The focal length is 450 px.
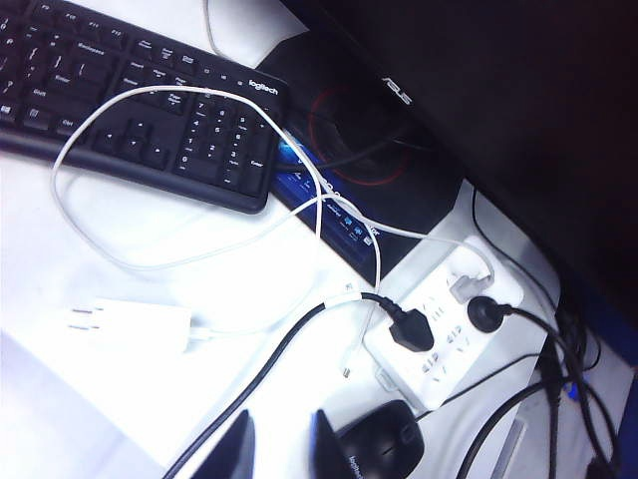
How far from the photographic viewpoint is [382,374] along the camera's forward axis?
16.73 inches

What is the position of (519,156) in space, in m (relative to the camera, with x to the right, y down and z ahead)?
(0.145, -0.061, 0.338)

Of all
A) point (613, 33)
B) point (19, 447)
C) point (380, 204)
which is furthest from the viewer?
point (380, 204)

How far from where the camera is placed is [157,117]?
1.272 feet

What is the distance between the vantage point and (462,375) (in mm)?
430

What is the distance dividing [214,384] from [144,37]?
0.310m

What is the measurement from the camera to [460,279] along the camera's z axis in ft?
1.515

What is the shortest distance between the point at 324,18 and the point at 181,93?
0.458 ft

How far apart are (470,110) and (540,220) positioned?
0.112m

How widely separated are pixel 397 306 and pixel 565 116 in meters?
0.204

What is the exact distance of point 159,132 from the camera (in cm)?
38.5

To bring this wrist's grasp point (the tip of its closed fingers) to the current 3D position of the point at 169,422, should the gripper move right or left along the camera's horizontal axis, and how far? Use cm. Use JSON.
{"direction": "left", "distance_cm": 11.1}

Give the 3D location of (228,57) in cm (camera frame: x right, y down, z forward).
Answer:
(-10.0, -18.9, 47.6)

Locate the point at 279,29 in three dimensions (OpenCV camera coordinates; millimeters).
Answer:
(-51, -235, 513)

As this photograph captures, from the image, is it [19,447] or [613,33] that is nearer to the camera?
[613,33]

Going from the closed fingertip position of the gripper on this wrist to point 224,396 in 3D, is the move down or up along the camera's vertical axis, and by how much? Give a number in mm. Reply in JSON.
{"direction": "down", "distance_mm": 93}

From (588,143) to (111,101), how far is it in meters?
0.363

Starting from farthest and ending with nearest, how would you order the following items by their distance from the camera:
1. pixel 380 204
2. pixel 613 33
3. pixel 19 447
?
pixel 380 204, pixel 19 447, pixel 613 33

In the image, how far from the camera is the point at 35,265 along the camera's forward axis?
35.6 centimetres

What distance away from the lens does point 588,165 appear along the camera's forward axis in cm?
31.3

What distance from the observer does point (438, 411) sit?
438 mm

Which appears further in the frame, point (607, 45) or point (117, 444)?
point (117, 444)

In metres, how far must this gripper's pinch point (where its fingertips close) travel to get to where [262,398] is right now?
0.308

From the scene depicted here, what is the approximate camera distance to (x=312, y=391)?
1.317ft

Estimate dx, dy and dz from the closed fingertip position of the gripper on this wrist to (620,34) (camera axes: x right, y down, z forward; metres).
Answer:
(0.170, -0.148, 0.151)

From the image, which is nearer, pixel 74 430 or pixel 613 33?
pixel 613 33

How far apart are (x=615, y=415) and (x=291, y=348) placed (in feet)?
1.468
